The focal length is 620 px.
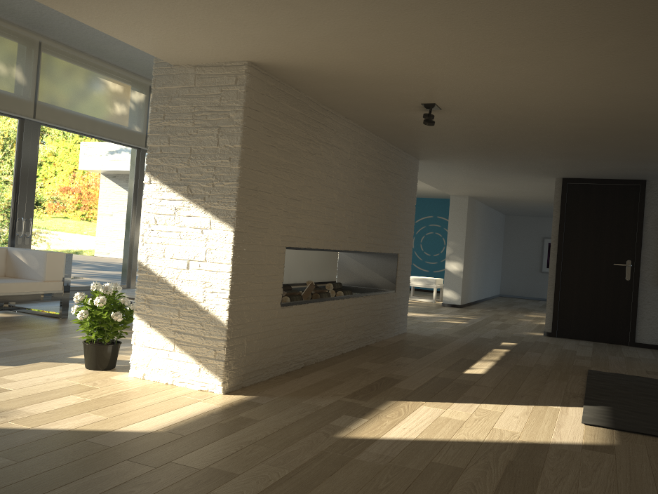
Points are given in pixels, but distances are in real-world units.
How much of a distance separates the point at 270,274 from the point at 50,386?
1441mm

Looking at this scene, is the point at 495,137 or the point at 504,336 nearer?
the point at 495,137

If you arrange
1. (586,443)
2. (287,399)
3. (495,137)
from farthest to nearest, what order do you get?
(495,137), (287,399), (586,443)

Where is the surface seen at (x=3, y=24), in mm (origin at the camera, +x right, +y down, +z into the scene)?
(-3458, -2364, 6577)

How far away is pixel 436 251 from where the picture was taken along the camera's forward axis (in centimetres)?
1446

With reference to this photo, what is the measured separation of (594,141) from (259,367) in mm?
3382

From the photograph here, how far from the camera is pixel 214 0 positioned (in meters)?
2.73

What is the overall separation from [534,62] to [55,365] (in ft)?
11.3

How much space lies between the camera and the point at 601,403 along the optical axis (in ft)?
13.5

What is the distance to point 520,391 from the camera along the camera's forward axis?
433 cm

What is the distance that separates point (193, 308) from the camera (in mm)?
3724

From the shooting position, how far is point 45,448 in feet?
8.36

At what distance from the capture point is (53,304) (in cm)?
713

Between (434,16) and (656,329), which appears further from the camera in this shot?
(656,329)

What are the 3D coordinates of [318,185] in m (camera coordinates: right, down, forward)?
(-0.08, -0.46, 4.63)

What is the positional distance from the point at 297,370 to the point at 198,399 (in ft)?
3.62

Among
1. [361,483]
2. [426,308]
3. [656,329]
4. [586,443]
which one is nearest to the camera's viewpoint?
[361,483]

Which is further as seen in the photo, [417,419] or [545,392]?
[545,392]

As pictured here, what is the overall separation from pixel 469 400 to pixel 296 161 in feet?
6.37

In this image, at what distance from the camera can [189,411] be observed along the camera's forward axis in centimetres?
324

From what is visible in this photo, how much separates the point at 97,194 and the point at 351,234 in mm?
4296

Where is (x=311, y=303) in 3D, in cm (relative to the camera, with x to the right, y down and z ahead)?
(-13, 42, 467)

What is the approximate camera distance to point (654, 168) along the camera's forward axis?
6358 mm
